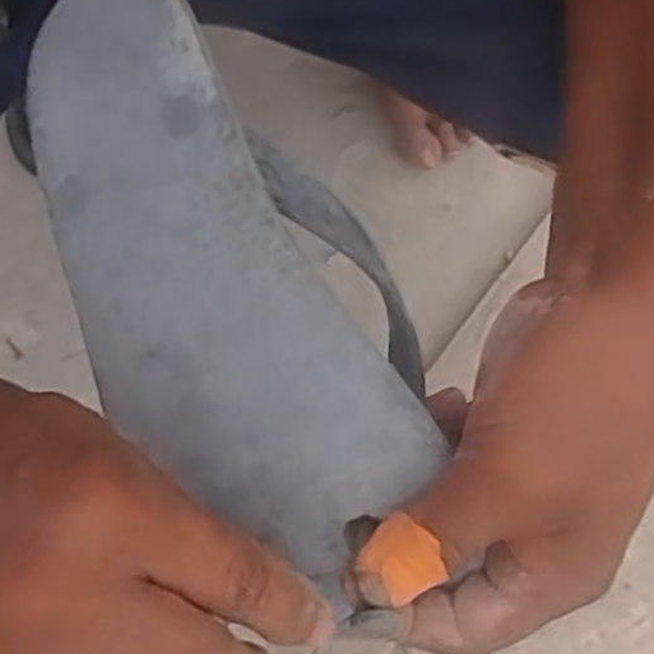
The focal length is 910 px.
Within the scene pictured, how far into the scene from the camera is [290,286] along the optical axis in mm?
280

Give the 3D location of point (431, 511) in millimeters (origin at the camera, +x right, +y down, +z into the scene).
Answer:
(30, 52, 263)

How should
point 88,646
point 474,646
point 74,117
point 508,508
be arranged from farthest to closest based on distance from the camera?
point 74,117 → point 474,646 → point 508,508 → point 88,646

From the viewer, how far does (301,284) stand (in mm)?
280

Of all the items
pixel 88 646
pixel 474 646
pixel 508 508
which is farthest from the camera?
pixel 474 646

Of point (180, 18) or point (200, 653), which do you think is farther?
point (180, 18)

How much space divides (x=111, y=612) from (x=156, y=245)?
11.9cm

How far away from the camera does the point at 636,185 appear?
274 millimetres

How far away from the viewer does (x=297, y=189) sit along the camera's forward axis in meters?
0.30

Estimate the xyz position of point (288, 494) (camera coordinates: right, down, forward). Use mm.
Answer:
(-12, 52, 288)

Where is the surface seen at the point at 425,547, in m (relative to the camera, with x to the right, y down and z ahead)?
(0.028, 0.063, 0.265)

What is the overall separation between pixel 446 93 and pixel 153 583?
27.9 cm

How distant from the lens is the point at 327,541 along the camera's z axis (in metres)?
0.29

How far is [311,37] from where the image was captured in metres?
0.44

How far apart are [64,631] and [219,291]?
0.11 m

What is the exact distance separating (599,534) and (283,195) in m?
0.14

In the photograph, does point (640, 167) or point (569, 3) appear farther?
point (569, 3)

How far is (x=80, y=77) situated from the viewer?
1.035 feet

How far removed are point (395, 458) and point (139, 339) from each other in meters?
0.09

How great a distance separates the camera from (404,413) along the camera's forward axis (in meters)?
0.27

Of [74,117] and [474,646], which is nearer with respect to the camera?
[474,646]

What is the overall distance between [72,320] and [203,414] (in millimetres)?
493

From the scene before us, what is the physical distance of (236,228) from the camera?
286mm
